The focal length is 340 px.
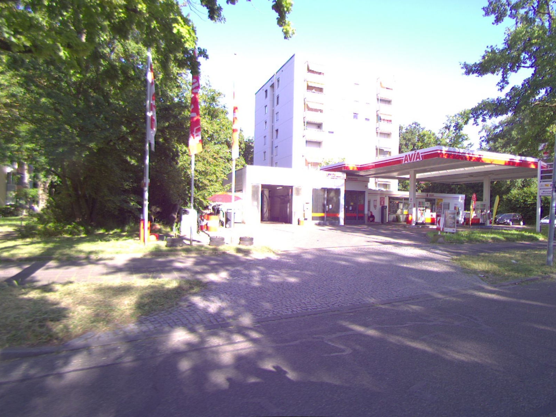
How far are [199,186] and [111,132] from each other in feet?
32.9

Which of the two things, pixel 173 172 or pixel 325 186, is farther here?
pixel 325 186

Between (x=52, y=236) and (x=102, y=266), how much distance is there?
775 centimetres

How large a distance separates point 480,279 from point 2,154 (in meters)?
16.3

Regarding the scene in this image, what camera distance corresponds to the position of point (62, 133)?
39.2 ft

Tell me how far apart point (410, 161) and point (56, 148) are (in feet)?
72.0

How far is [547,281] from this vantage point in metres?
8.33

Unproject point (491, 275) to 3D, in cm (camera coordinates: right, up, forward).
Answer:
(592, -178, 916)

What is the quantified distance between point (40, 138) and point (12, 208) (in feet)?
124

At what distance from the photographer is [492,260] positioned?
1077cm

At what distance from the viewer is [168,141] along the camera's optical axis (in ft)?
52.3

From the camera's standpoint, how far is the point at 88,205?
712 inches

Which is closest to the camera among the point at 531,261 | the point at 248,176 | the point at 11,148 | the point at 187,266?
the point at 187,266

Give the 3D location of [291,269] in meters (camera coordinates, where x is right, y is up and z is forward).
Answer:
(0.37, -1.60, 9.27)

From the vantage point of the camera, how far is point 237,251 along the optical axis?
12.0 metres

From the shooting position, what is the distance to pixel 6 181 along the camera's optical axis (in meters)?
45.6

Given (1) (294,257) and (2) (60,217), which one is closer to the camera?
(1) (294,257)

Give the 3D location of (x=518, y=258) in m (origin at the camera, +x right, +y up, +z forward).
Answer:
(8.12, -1.60, 11.12)

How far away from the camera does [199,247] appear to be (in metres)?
11.7

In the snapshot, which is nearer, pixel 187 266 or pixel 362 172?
pixel 187 266

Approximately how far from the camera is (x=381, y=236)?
18.1 meters

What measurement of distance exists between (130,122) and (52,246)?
7063mm

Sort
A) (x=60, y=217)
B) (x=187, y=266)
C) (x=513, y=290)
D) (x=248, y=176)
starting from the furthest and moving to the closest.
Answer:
1. (x=248, y=176)
2. (x=60, y=217)
3. (x=187, y=266)
4. (x=513, y=290)
